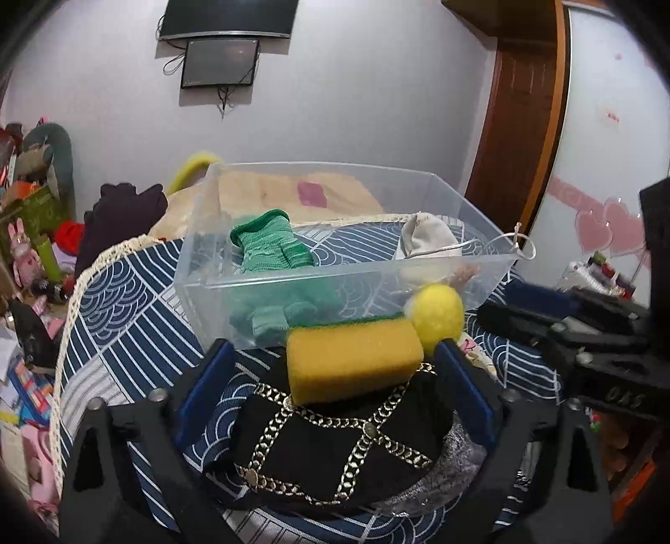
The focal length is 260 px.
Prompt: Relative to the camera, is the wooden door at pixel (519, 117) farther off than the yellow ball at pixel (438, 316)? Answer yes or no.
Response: yes

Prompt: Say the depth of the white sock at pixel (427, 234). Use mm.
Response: 226 millimeters

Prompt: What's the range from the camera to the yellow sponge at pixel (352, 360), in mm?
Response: 109 millimeters

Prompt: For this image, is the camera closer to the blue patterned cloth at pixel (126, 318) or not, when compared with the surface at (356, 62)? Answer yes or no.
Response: yes

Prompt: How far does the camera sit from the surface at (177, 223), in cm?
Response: 51.1 centimeters

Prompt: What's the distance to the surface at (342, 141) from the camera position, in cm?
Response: 152.9 centimeters

